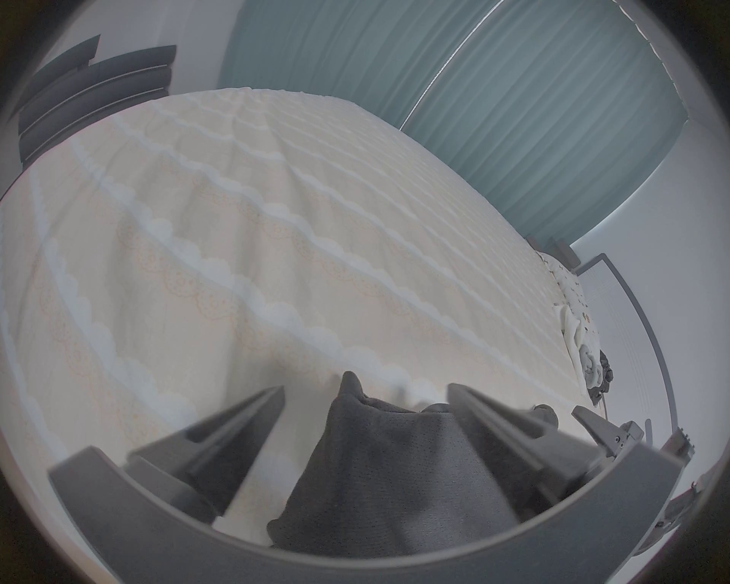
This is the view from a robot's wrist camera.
the depth at the point at 362,379? In cm, please. 11.9 centimetres
Out of the point at 524,338 and the point at 309,398, which one is the farther away? the point at 524,338
Estimate depth: the point at 211,145. In cm, please. 15.7 centimetres
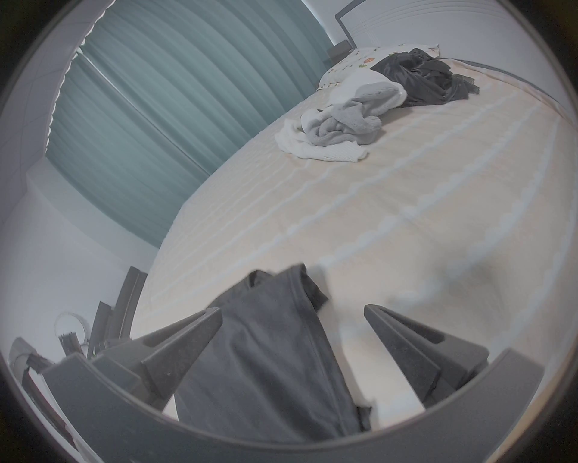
the depth at the point at 271,93? In cm, please. 107.6 centimetres
Out of the point at 328,164 and the point at 272,119, which one is the farther away? the point at 272,119
Estimate depth: the point at 273,350. In cm, please. 13.7 centimetres
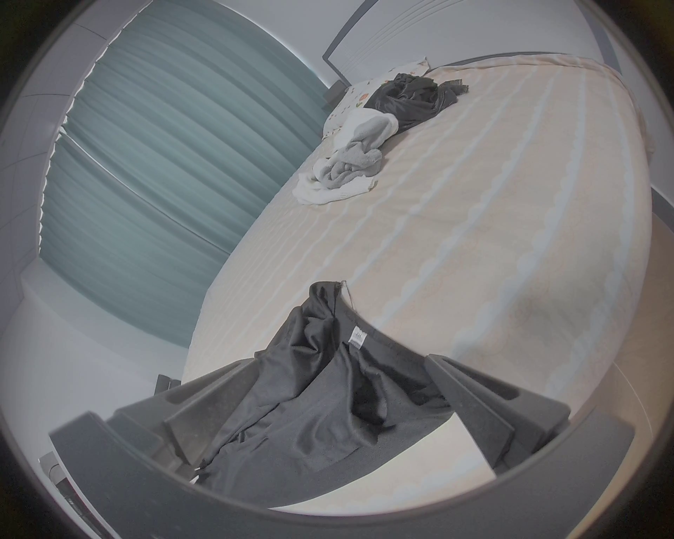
the depth at the point at 298,196? In cm, please. 50.4 centimetres
Out of the point at 503,244 and the point at 297,190, which one is the farther away? the point at 297,190
Estimate depth: the point at 465,256. In cm, please. 15.5 centimetres
